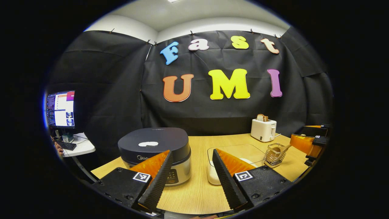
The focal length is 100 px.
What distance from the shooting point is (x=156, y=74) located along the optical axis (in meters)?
0.965

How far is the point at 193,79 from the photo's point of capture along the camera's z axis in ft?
2.791

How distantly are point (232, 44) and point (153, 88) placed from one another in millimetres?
994

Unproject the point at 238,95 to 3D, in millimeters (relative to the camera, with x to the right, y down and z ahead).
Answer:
(382, -148, 742)

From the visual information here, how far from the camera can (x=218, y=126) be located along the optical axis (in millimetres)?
812

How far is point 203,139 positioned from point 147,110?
2.247 ft

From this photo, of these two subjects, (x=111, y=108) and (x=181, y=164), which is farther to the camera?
(x=111, y=108)

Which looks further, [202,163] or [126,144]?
[202,163]

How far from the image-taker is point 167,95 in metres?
0.923

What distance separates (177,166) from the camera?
0.194 meters

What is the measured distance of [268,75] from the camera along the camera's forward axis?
617 millimetres

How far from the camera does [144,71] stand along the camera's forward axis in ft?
3.214

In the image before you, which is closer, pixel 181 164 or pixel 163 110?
pixel 181 164

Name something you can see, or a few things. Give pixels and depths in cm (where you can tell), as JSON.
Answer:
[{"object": "wooden table", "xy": [197, 188]}, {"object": "monitor", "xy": [60, 108]}, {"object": "white toaster", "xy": [263, 129], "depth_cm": 52.2}, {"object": "rice cooker", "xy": [156, 150], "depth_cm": 18.8}, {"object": "wire chopstick holder", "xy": [275, 154]}]

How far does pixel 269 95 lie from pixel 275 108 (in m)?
0.142

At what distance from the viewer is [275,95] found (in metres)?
0.607

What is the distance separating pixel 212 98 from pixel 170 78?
1.581 ft

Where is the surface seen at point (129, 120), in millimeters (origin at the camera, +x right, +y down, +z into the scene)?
(-676, 105, 865)
